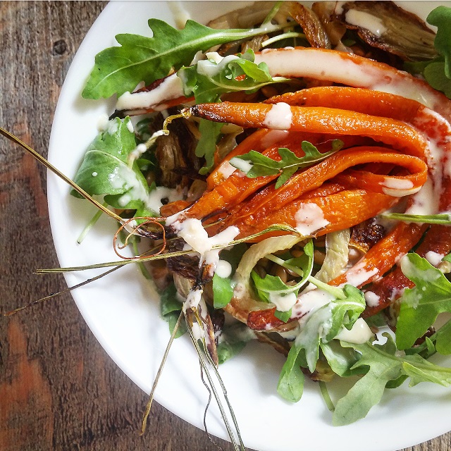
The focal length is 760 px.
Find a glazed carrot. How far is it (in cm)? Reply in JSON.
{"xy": [316, 121], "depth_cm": 37.8}
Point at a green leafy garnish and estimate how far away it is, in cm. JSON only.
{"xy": [153, 55], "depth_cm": 39.7}
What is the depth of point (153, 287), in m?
0.42
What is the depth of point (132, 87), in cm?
40.2
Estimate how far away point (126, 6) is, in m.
0.39
